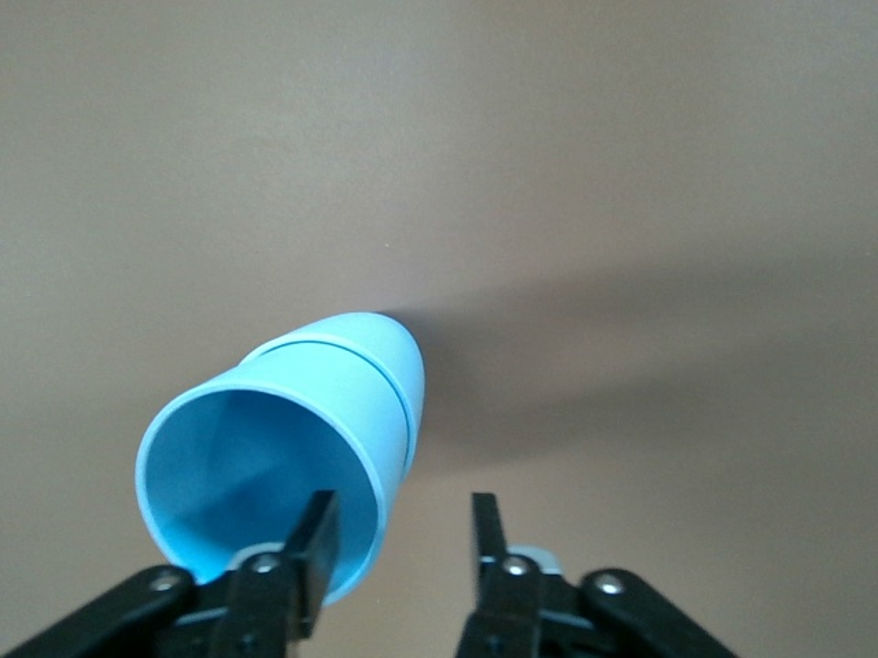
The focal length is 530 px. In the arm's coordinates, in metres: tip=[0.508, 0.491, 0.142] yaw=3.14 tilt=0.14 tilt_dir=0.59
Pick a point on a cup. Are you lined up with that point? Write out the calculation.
Cup: pixel (318, 411)
Going straight down, the gripper lands at: (450, 385)
Gap right in the image: about -0.026 m
Gap up in the image: about 0.037 m (measured parallel to the ground, though from here the point appears below the landing spot)
Image right, in the arm's axes = (cos(yaw), sin(yaw)) = (cos(3.14), sin(3.14)) = (-1.000, 0.002)
Image up, in the arm's axes = (-sin(yaw), cos(yaw)) = (-0.002, -1.000)
Move = gap right * image right + gap up * image up = -0.026 * (-1.000, 0.002) + 0.037 * (-0.002, -1.000) = (0.026, -0.037) m
Target = tip + move = (0.508, 0.491) + (0.026, -0.037) = (0.534, 0.454) m
Length of the move = sqrt(0.026^2 + (-0.037)^2) = 0.045 m
Lined up (within 0.02 m)? 0.045 >= 0.02, so no
